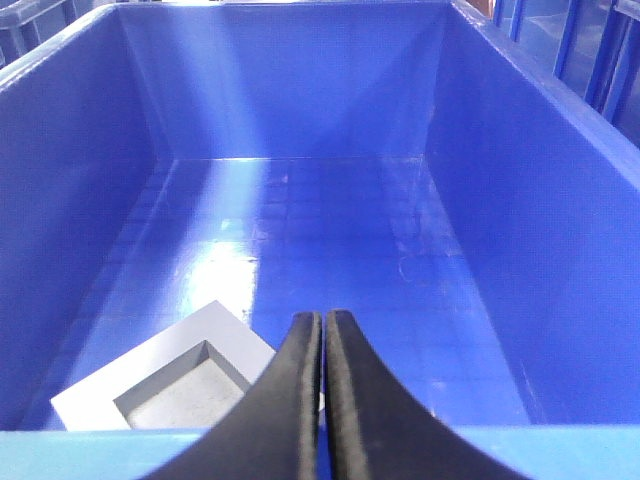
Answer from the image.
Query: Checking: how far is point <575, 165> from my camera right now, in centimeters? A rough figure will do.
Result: Approximately 25 centimeters.
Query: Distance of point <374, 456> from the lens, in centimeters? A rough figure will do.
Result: Approximately 6 centimeters.
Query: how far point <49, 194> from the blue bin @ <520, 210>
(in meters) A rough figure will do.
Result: Approximately 0.31 meters.
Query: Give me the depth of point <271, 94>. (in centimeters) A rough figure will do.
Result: Approximately 51 centimeters.
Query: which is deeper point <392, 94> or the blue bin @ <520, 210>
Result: Point <392, 94>.
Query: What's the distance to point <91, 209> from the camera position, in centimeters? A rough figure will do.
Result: Approximately 40 centimeters.
